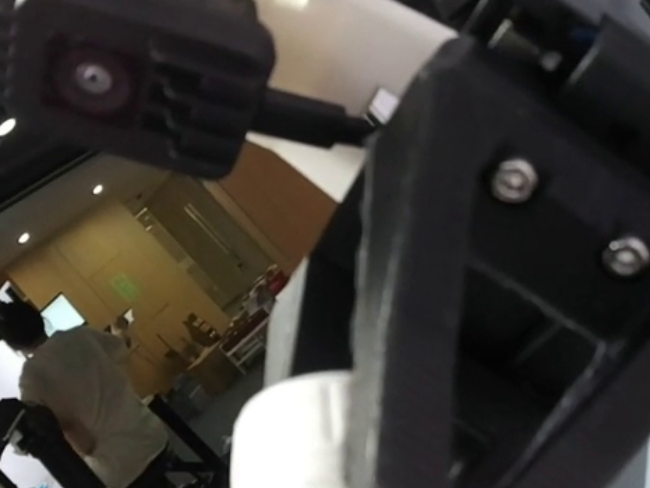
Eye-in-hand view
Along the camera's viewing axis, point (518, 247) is 107 millimeters out.
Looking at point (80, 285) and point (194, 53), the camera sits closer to point (194, 53).
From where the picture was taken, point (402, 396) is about 86 millimeters away.
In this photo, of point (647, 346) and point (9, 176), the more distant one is point (9, 176).
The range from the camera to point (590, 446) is 90 millimeters.
